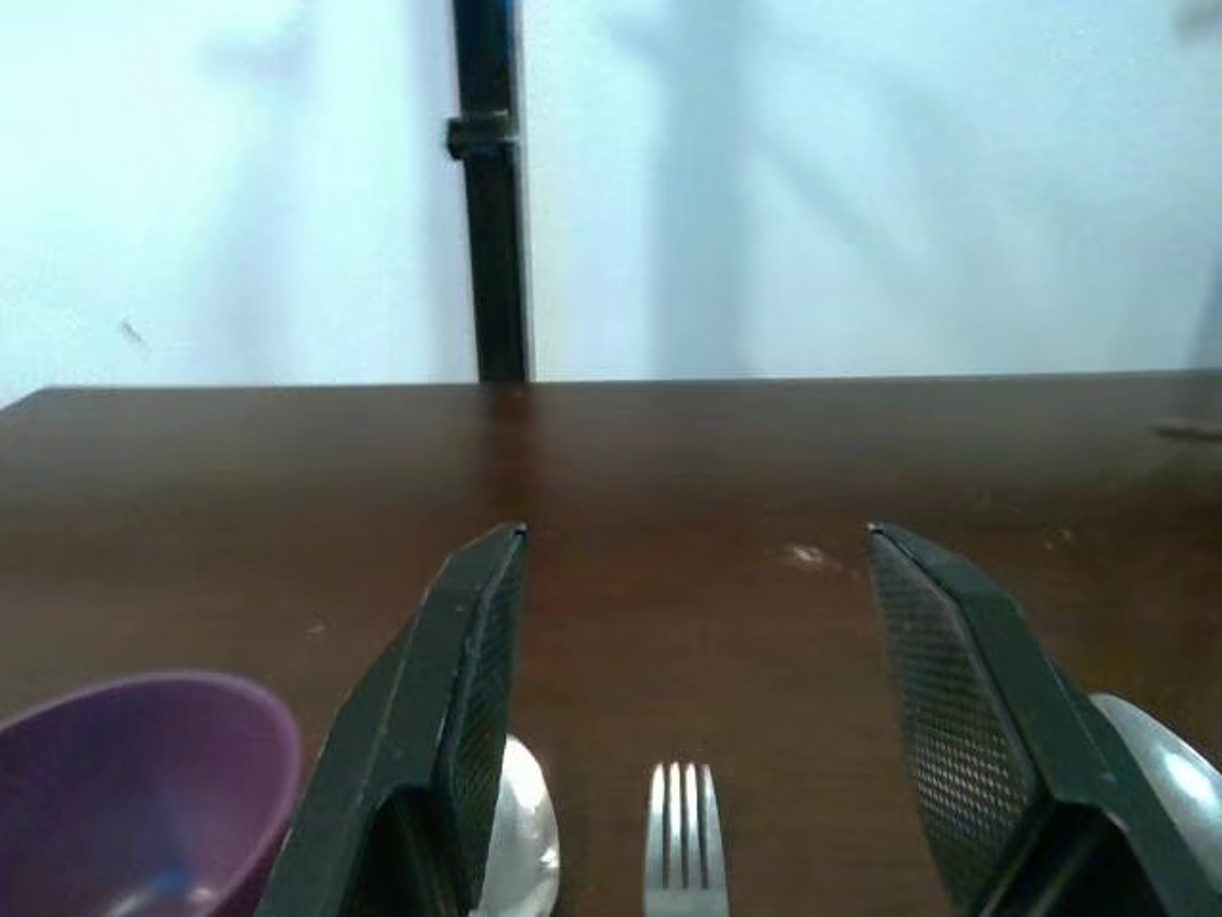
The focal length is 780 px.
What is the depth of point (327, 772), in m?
0.067
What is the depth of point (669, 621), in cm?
35.3
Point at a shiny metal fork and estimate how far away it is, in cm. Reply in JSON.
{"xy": [684, 858], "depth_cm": 23.4}
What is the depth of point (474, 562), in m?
0.092
